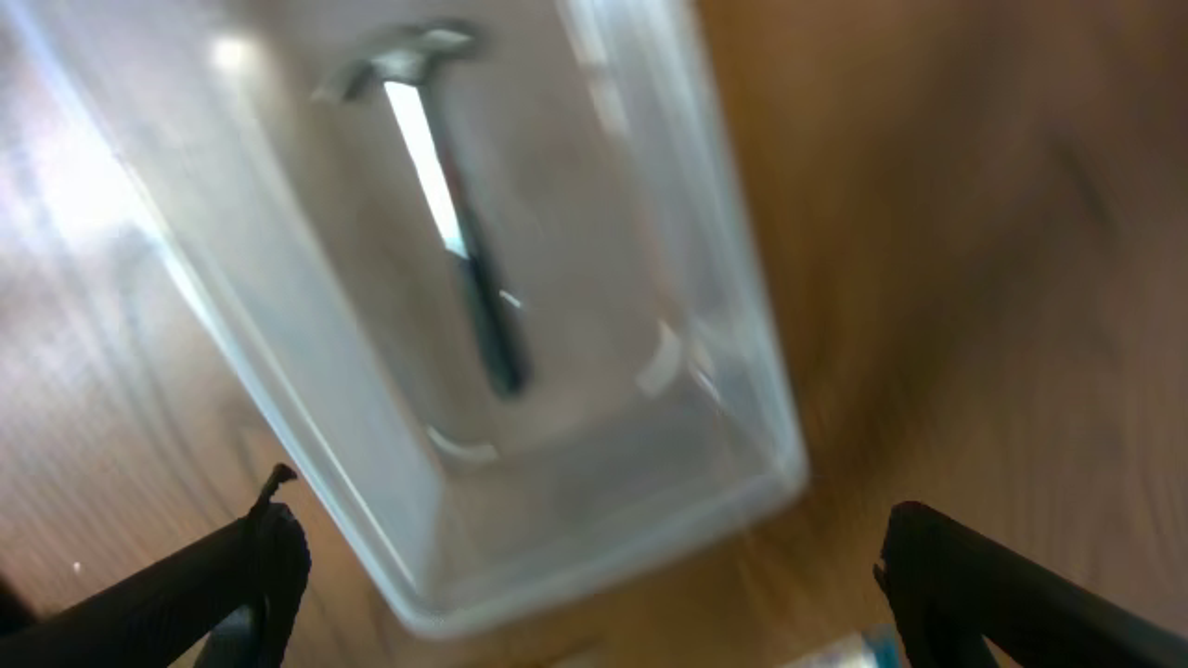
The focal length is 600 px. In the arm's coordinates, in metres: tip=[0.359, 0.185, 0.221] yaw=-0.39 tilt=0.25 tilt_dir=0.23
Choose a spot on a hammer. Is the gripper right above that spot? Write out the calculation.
Hammer: at (398, 62)
Going straight down, the gripper lands at: (501, 273)
Error right in the picture: about -0.044 m
Error up in the picture: about 0.101 m
Picture right, in the arm's axes = (cos(yaw), sin(yaw)) = (cos(-0.39), sin(-0.39)) = (0.925, -0.380)
Picture up, in the arm's axes = (-sin(yaw), cos(yaw)) = (0.380, 0.925)
Move = error right * picture right + error up * picture up = -0.044 * (0.925, -0.380) + 0.101 * (0.380, 0.925) = (-0.002, 0.110) m
New position = tip + move = (0.359, 0.185) + (-0.002, 0.110) = (0.357, 0.295) m
Length of the move = sqrt((-0.002)^2 + 0.110^2) = 0.110 m
Lined up (within 0.02 m)? 0.110 >= 0.02, so no
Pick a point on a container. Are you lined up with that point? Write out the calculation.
Container: at (509, 492)
Going straight down, the gripper lands at: (501, 273)
Error right in the picture: about 0.001 m
Error up in the picture: about -0.132 m
Picture right, in the arm's axes = (cos(yaw), sin(yaw)) = (cos(-0.39), sin(-0.39)) = (0.925, -0.380)
Picture up, in the arm's axes = (-sin(yaw), cos(yaw)) = (0.380, 0.925)
Move = error right * picture right + error up * picture up = 0.001 * (0.925, -0.380) + (-0.132) * (0.380, 0.925) = (-0.049, -0.122) m
New position = tip + move = (0.359, 0.185) + (-0.049, -0.122) = (0.310, 0.063) m
Length of the move = sqrt((-0.049)^2 + (-0.122)^2) = 0.131 m
Lined up (within 0.02 m)? 0.131 >= 0.02, so no
